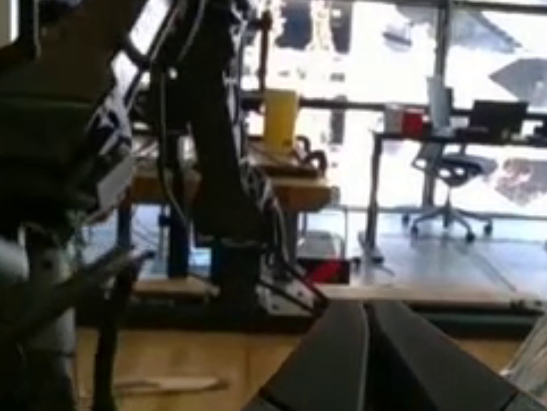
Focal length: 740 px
The scene depth at the spot at (x=459, y=44) is 174 inches.
In this image, the depth of the spot at (x=346, y=57) is roughly 175 inches.
The depth gap between the spot at (x=101, y=191) and the farther spot at (x=207, y=314) is 18 inches.
distance from the spot at (x=103, y=7) to the spot at (x=459, y=44) is roughly 168 inches
